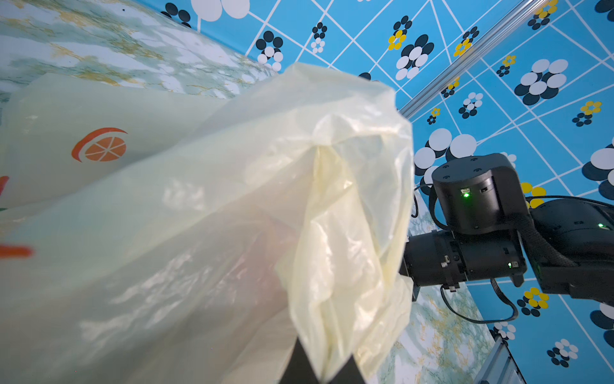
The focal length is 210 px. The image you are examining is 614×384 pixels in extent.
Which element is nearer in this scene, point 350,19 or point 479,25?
point 350,19

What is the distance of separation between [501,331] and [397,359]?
0.48 metres

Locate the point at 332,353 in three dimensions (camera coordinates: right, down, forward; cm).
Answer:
(0.3, 4.8, 6.3)

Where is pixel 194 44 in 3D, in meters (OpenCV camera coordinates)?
(-0.236, -0.233, 0.401)

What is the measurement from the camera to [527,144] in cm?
60.5

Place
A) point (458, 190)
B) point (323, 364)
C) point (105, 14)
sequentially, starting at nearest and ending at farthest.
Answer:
1. point (323, 364)
2. point (458, 190)
3. point (105, 14)

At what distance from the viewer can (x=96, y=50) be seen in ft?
0.92

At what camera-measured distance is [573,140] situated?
0.54m

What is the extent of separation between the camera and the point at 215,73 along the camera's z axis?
0.40m

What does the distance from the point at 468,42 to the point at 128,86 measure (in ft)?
2.89

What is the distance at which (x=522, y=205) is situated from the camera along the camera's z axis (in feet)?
0.66

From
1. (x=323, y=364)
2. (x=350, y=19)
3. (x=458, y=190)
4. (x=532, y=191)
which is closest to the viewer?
(x=323, y=364)

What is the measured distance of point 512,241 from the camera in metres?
0.21

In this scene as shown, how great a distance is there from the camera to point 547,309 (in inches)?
21.44

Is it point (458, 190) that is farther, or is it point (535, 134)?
point (535, 134)

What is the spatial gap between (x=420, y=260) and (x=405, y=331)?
217 millimetres

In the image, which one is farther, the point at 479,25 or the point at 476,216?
the point at 479,25

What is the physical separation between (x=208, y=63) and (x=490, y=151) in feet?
2.59

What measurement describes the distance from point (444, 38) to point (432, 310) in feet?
2.30

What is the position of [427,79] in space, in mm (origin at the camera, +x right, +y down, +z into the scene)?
(382, -328, 771)

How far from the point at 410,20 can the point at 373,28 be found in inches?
4.26

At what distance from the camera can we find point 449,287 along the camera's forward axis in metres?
0.24

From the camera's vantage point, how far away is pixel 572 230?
0.616ft
